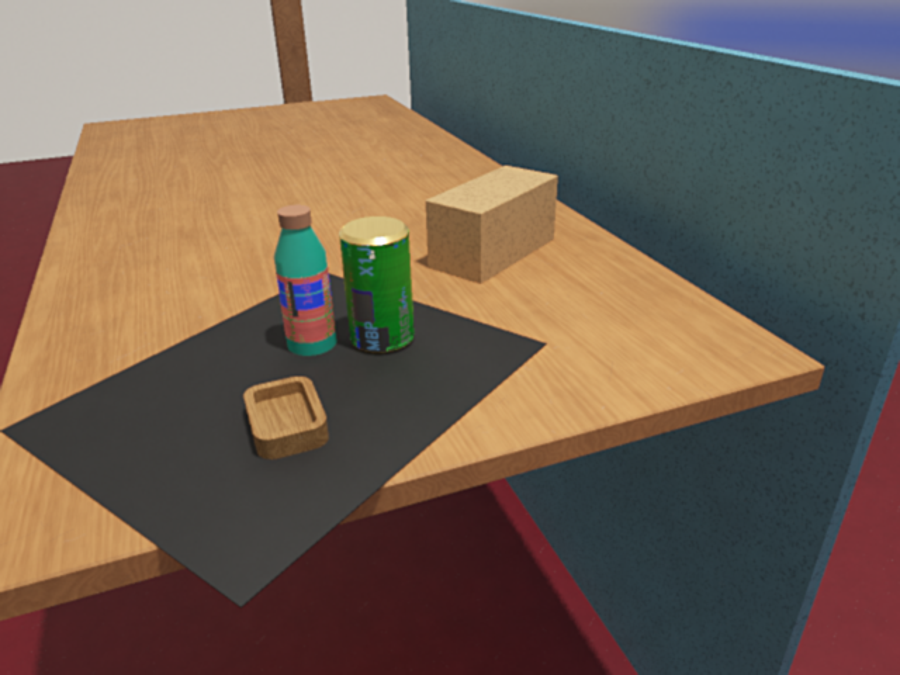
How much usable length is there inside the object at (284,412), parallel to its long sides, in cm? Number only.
6.7
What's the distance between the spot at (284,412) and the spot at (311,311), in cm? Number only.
11.5
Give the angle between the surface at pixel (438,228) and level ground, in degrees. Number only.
90
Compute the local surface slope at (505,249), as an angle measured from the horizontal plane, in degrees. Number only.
90
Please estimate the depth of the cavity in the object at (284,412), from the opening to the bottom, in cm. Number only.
1.3
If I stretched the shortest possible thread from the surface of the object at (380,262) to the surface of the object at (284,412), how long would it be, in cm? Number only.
8.4
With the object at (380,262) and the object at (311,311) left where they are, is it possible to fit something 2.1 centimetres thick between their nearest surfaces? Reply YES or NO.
NO
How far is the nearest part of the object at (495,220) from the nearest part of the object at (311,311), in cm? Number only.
18.9
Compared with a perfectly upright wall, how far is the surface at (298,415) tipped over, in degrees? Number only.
90
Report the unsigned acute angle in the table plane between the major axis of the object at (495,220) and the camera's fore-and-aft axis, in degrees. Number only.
38
